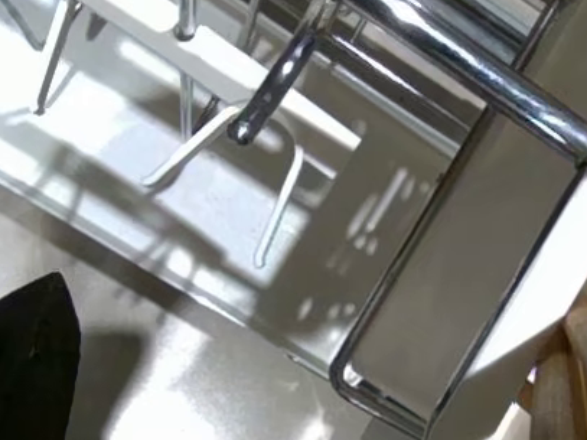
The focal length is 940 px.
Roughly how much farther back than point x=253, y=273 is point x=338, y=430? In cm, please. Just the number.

19.4

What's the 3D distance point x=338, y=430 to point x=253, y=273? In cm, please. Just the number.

24.5

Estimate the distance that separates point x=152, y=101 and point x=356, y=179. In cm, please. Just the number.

12.5

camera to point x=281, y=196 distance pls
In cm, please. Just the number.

55.7

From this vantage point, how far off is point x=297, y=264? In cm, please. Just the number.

55.7

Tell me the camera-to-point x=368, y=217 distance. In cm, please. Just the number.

56.8

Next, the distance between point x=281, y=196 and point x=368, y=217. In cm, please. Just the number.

5.4

